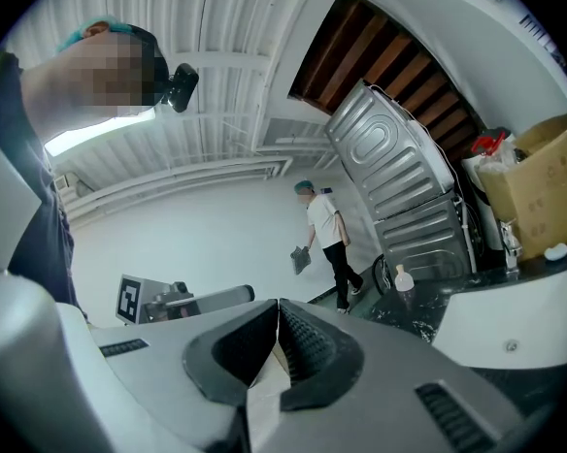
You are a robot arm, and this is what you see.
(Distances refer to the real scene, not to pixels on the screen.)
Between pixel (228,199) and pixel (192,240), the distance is 793 mm.
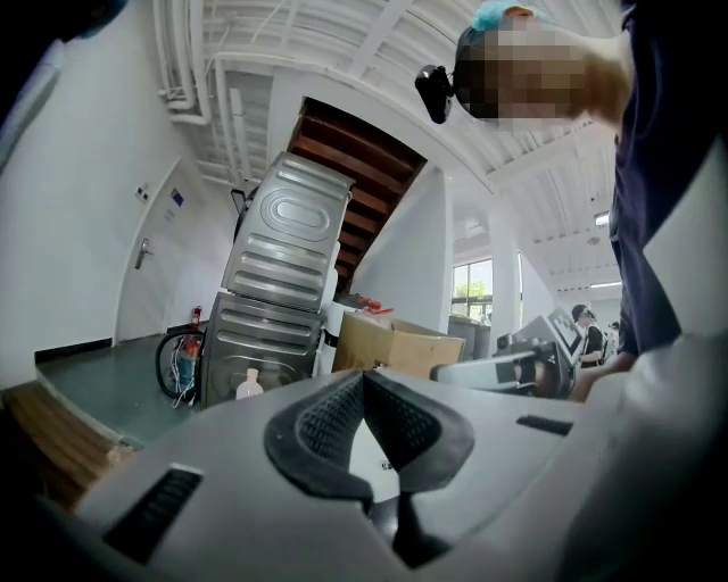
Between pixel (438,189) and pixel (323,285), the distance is 1454 mm.
